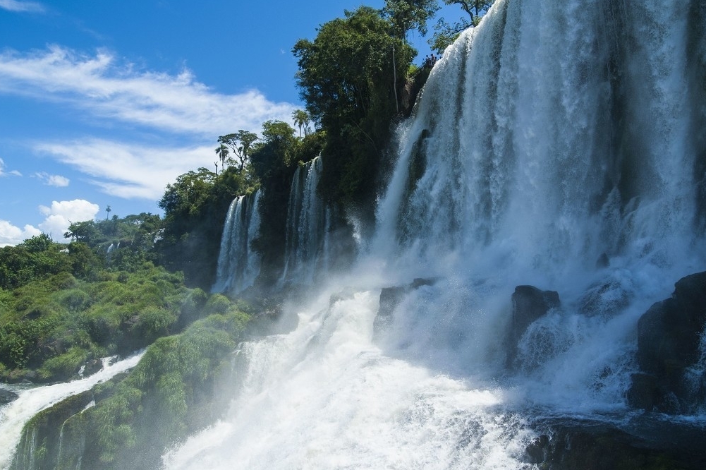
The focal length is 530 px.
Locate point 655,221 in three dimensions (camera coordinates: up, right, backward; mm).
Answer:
(314, 7258, -12689)

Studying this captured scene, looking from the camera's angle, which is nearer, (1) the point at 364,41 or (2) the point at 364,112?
(1) the point at 364,41

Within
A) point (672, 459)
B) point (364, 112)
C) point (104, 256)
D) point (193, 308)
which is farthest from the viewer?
point (104, 256)

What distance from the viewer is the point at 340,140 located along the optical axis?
2926cm

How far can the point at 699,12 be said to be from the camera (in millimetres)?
12448

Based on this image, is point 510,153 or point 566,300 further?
point 510,153

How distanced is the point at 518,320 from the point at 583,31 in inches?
344

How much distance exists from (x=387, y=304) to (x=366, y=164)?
12.3 m

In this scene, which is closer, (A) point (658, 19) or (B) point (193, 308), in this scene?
(A) point (658, 19)

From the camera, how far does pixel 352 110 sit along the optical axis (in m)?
30.2

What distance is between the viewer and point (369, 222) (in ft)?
86.0

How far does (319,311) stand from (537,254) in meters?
8.80

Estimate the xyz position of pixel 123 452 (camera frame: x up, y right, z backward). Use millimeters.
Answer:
(-5915, -6247, -14604)

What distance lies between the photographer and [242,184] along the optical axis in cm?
4452

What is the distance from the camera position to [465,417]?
30.1ft

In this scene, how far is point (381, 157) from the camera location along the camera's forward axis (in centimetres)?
2654

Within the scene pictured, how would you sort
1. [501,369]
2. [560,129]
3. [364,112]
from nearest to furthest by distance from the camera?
[501,369]
[560,129]
[364,112]

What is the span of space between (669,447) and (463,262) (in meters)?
11.7

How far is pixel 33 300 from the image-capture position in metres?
28.0

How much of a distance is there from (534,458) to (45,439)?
45.7 feet

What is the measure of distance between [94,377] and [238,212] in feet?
65.0

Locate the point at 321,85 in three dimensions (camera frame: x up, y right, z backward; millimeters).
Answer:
(8622, -1817, -30852)

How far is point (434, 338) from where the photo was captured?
1383 centimetres
